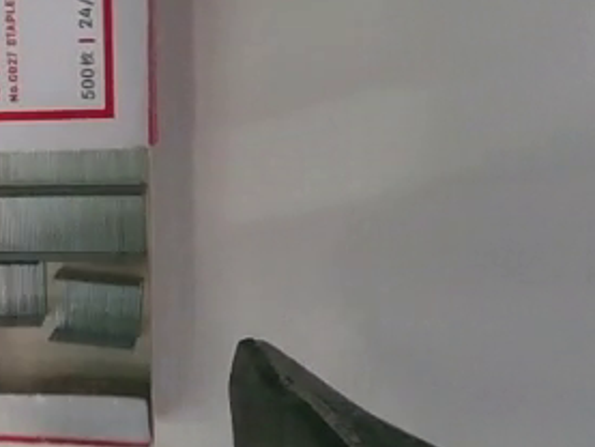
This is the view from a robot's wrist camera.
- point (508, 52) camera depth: 18 centimeters
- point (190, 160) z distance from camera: 17 centimeters
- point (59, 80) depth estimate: 16 centimeters
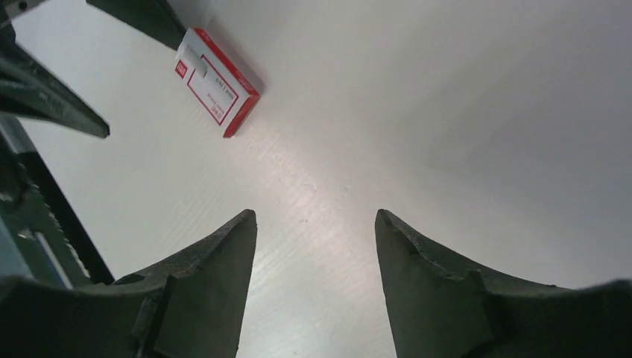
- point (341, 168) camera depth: 20 centimeters
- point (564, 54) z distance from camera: 14 centimeters
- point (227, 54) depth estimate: 22 centimeters
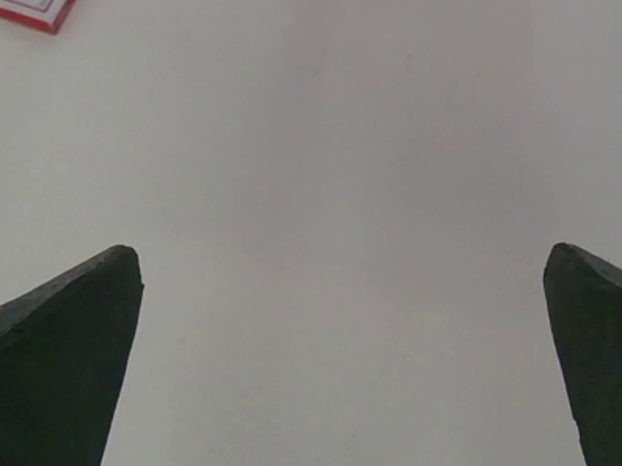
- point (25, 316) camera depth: 10 centimeters
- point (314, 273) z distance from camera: 37 centimeters
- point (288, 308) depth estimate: 37 centimeters
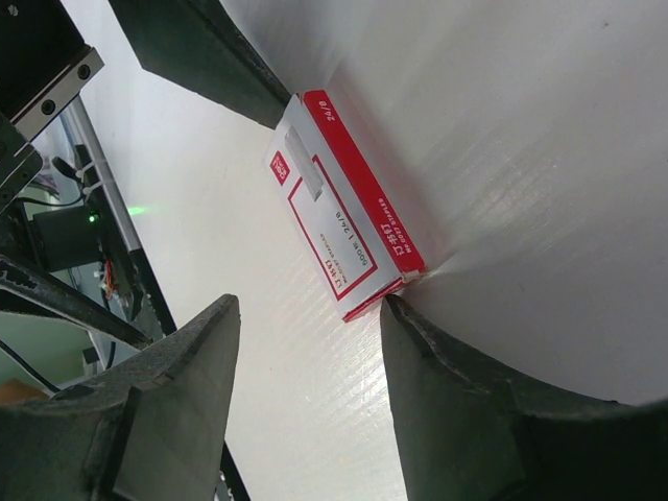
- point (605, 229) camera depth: 9 centimeters
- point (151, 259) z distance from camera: 38 centimeters
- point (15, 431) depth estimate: 4 centimeters
